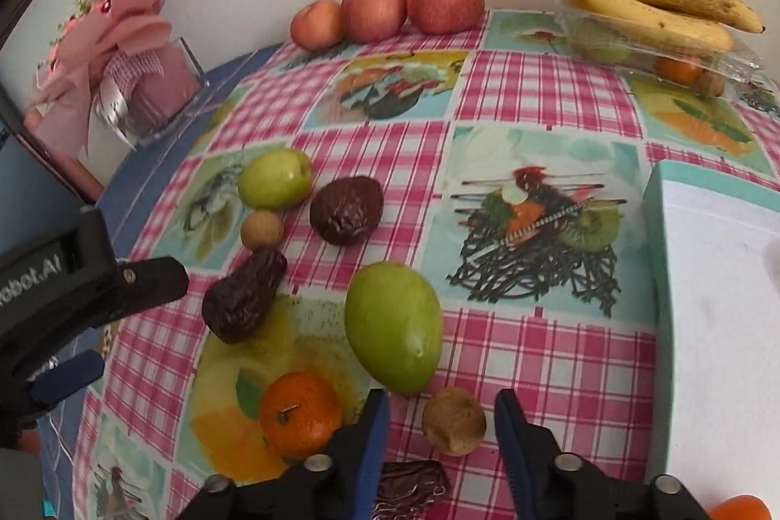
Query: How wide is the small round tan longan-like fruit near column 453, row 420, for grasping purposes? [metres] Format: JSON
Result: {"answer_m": 0.023}
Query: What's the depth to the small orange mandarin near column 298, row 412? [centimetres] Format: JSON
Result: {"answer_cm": 12.1}
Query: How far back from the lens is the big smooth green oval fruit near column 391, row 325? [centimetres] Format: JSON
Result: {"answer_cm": 12.3}
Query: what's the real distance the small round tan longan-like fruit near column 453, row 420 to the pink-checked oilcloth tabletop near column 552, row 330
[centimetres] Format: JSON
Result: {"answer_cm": 6.0}
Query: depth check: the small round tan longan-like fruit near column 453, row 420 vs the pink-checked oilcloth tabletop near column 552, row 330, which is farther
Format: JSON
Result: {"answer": "pink-checked oilcloth tabletop"}
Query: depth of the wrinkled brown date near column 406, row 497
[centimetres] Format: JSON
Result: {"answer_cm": 11.0}
